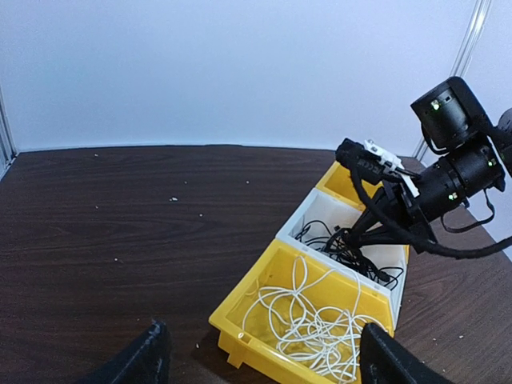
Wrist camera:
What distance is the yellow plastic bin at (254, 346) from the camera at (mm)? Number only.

191

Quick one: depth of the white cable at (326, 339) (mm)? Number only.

255

